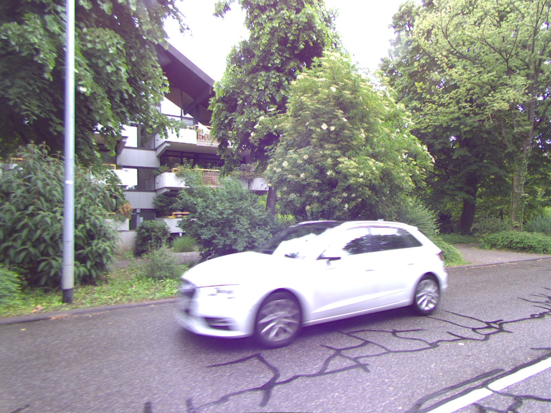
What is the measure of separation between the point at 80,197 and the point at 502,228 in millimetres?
18011

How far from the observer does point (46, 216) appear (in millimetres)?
6309

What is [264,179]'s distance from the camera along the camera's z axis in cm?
969

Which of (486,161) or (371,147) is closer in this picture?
(371,147)

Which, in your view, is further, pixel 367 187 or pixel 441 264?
pixel 367 187

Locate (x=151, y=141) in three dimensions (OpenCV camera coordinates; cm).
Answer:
(-896, -453, 2474)

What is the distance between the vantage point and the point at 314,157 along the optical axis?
856 cm

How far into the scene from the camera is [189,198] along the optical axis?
9.30 m

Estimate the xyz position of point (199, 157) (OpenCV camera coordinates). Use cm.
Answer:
(-570, -350, 2558)

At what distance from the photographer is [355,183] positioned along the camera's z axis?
803cm

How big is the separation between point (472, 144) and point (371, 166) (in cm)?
1823

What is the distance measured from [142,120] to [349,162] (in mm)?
8079

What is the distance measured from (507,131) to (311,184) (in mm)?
14700

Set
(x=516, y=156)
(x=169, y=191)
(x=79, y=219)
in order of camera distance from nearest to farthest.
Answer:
1. (x=79, y=219)
2. (x=516, y=156)
3. (x=169, y=191)

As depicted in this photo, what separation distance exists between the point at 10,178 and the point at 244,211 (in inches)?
197

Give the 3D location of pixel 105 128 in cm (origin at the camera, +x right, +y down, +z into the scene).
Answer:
(-624, -275, 1264)

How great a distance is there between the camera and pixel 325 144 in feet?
28.1

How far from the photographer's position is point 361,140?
29.6 feet

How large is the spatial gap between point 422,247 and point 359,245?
1275 mm

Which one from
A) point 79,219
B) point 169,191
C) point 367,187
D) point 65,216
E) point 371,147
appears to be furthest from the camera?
point 169,191

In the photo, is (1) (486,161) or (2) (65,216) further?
(1) (486,161)

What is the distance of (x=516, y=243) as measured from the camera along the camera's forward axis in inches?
618

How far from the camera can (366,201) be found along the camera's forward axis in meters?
8.67
